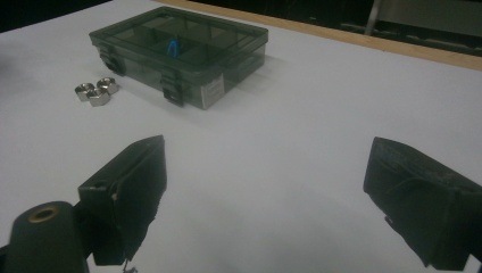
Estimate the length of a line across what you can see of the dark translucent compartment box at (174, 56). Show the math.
True size ~ 21.4 cm
Edges: (90, 38), (251, 73)
Size in pixels = sqrt((251 - 90)**2 + (73 - 38)**2) = 165 px
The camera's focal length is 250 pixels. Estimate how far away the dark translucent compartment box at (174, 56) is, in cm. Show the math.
Depth = focal length * true size / size in pixels = 250 * 21.4 / 165 = 32.4 cm
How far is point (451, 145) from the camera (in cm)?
21.7
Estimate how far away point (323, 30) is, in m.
0.47
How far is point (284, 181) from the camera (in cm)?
19.8
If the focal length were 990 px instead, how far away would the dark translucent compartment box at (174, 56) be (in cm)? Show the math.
Depth = focal length * true size / size in pixels = 990 * 21.4 / 165 = 128.4 cm
